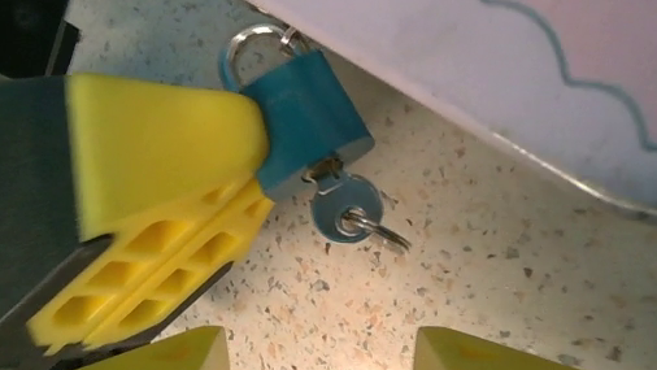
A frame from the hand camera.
Q1. After spinning the image half a turn, is the tin @ x=520, y=17 on the right-hand side?
[a] yes
[b] no
A1. b

Q2. Is the left half of the image free of the part of the tin @ x=520, y=17?
[a] no
[b] yes
A2. b

